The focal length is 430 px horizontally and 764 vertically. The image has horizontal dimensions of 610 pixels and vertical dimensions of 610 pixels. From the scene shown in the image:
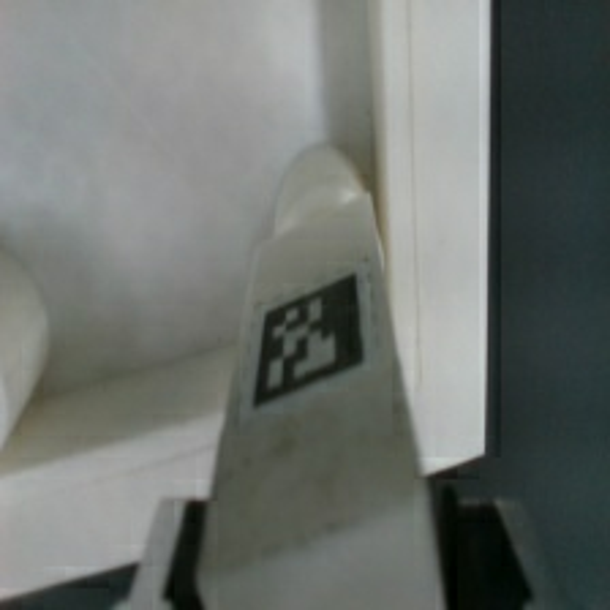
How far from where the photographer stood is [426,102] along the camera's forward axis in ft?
0.378

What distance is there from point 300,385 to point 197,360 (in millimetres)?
92

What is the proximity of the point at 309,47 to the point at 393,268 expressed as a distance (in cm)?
4.8

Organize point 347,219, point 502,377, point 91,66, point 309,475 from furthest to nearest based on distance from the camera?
point 502,377, point 91,66, point 347,219, point 309,475

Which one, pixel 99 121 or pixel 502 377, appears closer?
pixel 99 121

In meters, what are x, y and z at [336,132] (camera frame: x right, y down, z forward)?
(0.009, -0.032, 0.144)

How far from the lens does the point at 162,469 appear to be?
0.466 ft

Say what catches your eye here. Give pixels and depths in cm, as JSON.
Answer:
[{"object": "leg", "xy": [322, 382], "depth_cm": 7.4}]

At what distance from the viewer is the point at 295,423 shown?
7.0 cm

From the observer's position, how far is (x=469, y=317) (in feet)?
0.428

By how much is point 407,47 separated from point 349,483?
0.247ft

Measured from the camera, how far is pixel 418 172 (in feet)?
0.393

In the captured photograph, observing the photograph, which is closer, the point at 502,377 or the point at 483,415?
the point at 483,415

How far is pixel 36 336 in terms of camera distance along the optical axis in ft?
0.495

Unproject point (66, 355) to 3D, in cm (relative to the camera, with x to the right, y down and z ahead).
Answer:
(-9.0, 1.1, 16.0)

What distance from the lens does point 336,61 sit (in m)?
0.139

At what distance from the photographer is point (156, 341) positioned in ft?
0.525

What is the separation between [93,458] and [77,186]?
0.052 metres
